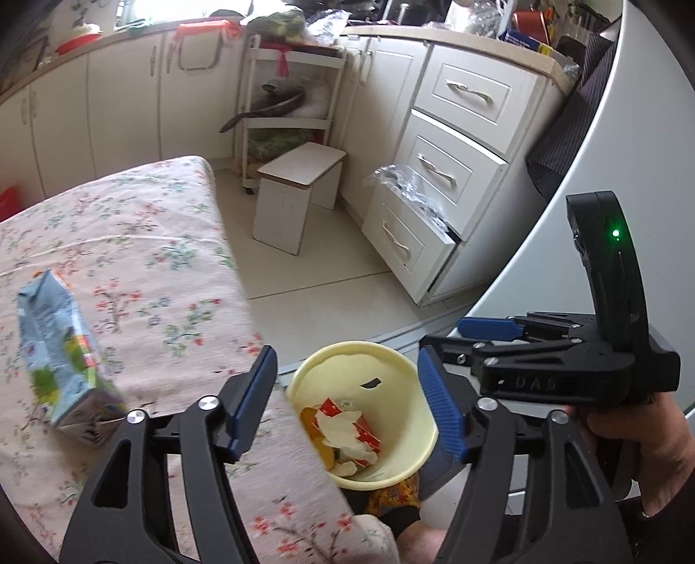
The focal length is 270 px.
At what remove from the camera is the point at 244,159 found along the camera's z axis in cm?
93.1

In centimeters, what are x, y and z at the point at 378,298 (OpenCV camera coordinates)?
(9.6, 4.6, 80.7)

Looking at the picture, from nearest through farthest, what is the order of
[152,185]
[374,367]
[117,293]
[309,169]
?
[117,293] → [152,185] → [374,367] → [309,169]

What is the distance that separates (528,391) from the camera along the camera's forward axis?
0.093 meters

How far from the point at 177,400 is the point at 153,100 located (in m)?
1.214

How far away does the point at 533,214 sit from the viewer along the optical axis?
0.597 m

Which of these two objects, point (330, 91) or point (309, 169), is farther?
point (330, 91)

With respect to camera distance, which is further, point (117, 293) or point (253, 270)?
point (253, 270)

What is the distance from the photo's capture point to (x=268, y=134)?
90.0 centimetres

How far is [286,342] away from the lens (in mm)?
637

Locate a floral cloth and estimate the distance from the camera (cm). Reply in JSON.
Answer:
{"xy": [143, 260], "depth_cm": 19.0}

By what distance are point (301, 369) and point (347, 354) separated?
0.082 m

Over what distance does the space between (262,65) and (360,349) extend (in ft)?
3.283

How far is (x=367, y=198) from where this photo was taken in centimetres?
88.4

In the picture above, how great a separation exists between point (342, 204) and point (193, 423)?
1093 millimetres

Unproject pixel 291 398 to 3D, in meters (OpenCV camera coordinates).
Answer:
(-0.068, 0.143, 0.307)

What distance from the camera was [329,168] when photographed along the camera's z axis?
793mm

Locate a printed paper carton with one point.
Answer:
(60, 352)

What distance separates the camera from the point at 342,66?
0.770m
